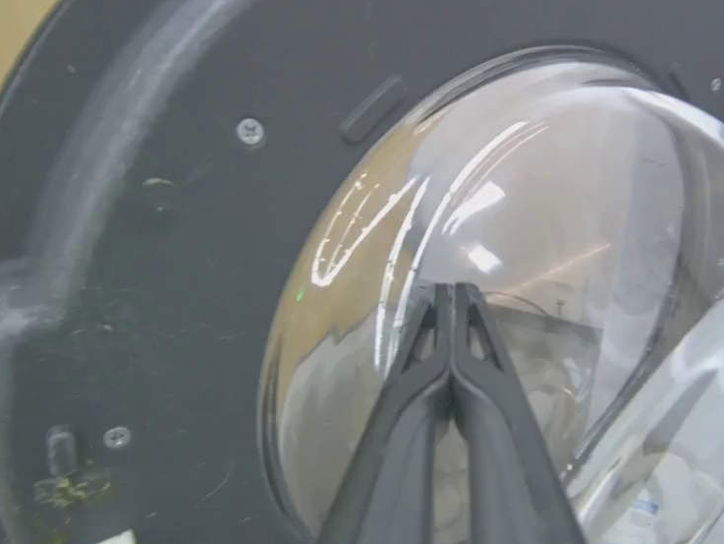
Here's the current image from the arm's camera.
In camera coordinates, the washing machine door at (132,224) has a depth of 0.138 m.
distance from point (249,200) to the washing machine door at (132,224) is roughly 0.030 m
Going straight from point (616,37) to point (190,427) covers 0.227 m.
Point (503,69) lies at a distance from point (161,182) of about 0.120 m.
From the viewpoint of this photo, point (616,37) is 0.194 m away.
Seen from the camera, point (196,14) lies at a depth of 0.130 m.
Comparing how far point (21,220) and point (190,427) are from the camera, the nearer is point (21,220).
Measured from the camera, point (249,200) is 0.148 m away.
